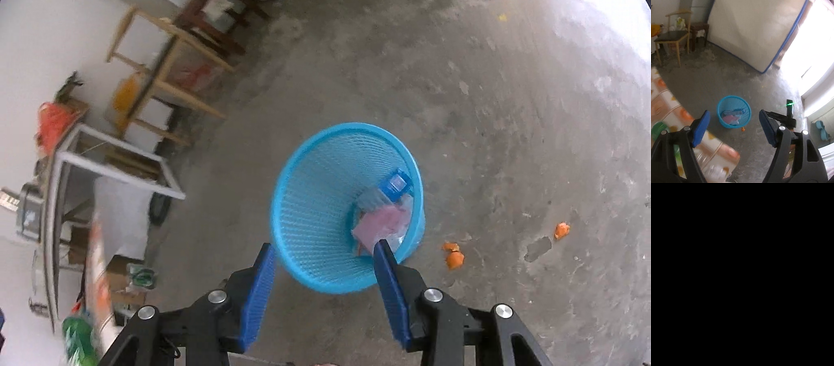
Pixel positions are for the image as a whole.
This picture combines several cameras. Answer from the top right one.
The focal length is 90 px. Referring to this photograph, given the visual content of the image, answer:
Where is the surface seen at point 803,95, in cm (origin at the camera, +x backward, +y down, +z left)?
(-154.0, 9.9, -133.5)

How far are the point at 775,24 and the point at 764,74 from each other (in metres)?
0.833

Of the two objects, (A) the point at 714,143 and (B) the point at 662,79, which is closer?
(A) the point at 714,143

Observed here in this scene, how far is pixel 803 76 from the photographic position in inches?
84.23

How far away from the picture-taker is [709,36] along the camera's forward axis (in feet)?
4.449

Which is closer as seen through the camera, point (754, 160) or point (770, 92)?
point (754, 160)

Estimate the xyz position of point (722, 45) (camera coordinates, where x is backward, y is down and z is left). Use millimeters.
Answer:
(-1362, -833, 343)

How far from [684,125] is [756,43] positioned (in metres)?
1.278

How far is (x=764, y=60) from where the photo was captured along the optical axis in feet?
4.030

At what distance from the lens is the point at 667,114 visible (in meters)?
0.200

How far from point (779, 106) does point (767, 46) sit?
0.855m

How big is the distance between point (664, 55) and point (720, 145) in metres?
1.524

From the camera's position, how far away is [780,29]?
0.848m

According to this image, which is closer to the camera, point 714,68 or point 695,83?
point 695,83

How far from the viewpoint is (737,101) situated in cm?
69.8

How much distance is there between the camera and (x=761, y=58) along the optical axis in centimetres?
123.1

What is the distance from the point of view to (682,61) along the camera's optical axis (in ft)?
3.070

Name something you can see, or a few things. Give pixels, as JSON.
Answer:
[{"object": "table", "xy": [657, 98]}]
